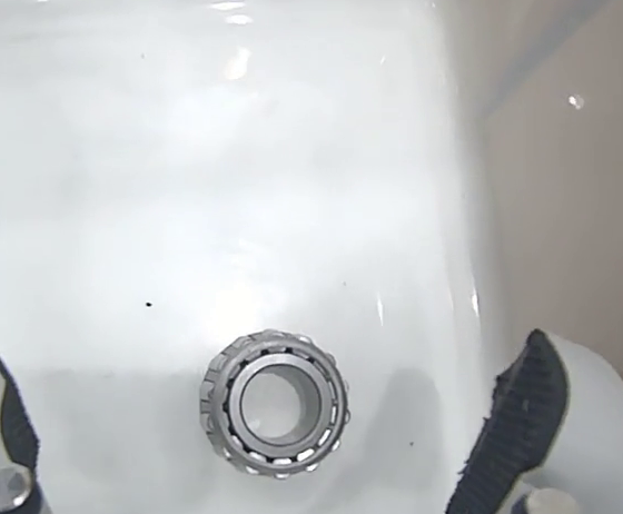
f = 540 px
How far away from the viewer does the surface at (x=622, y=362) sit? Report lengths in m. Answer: 0.111
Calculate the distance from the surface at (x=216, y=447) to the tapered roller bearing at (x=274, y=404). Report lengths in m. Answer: 0.019
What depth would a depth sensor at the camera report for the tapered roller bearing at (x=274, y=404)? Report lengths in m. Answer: 0.133
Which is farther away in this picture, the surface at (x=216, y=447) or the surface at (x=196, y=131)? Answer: surface at (x=196, y=131)
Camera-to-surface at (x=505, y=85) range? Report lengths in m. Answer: 0.150
